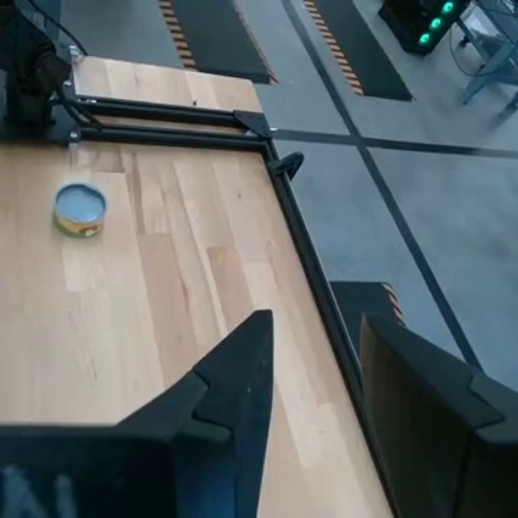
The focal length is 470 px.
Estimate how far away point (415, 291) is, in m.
2.056
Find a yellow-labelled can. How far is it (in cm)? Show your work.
Pixel: (78, 209)
Opposite edges: (79, 183), (79, 236)
Size in the image = 236 − 183 = 53 px
Actual size ≈ 7.0 cm
Distance = focal length × actual size / size in the image = 470 × 7.0 / 53 = 62.1 cm
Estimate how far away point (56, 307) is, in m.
0.536
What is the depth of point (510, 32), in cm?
298.0
